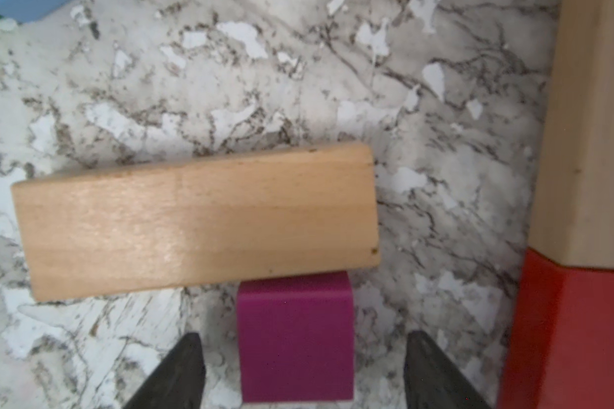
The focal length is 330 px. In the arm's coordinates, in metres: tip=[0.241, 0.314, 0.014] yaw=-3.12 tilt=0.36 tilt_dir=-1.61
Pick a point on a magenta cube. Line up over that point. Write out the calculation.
Magenta cube: at (296, 363)
Where the gripper would land: (297, 354)
Gap right in the image ≈ 0.000 m
Gap up in the image ≈ 0.003 m
Image right, in the arm's axes = (cos(yaw), sin(yaw)) = (cos(-3.12), sin(-3.12)) = (-1.000, -0.022)
Image up, in the arm's axes = (-sin(yaw), cos(yaw)) = (0.022, -1.000)
Move = gap right × image right + gap up × image up = 0.000 × (-1.000, -0.022) + 0.003 × (0.022, -1.000) = (0.000, -0.003) m
New position = tip + move = (0.241, 0.314) + (0.000, -0.003) = (0.241, 0.311) m
Length of the move = √(0.000² + (-0.003)²) = 0.003 m
Lined up already (within 0.02 m)? 0.003 < 0.02, so yes
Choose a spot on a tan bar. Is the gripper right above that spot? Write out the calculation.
Tan bar: at (196, 219)
Where the gripper would land: (297, 354)
Gap right in the image ≈ -0.025 m
Gap up in the image ≈ 0.040 m
Image right, in the arm's axes = (cos(yaw), sin(yaw)) = (cos(-3.12), sin(-3.12)) = (-1.000, -0.022)
Image up, in the arm's axes = (-sin(yaw), cos(yaw)) = (0.022, -1.000)
Move = gap right × image right + gap up × image up = -0.025 × (-1.000, -0.022) + 0.040 × (0.022, -1.000) = (0.026, -0.039) m
New position = tip + move = (0.241, 0.314) + (0.026, -0.039) = (0.267, 0.275) m
Length of the move = √(0.026² + (-0.039)²) = 0.047 m
Lined up (within 0.02 m)? 0.047 ≥ 0.02, so no
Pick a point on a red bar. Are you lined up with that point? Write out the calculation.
Red bar: at (579, 352)
Where the gripper would land: (297, 354)
Gap right in the image ≈ 0.074 m
Gap up in the image ≈ 0.006 m
Image right, in the arm's axes = (cos(yaw), sin(yaw)) = (cos(-3.12), sin(-3.12)) = (-1.000, -0.022)
Image up, in the arm's axes = (-sin(yaw), cos(yaw)) = (0.022, -1.000)
Move = gap right × image right + gap up × image up = 0.074 × (-1.000, -0.022) + 0.006 × (0.022, -1.000) = (-0.074, -0.008) m
New position = tip + move = (0.241, 0.314) + (-0.074, -0.008) = (0.167, 0.306) m
Length of the move = √((-0.074)² + (-0.008)²) = 0.074 m
Lined up (within 0.02 m)? 0.074 ≥ 0.02, so no
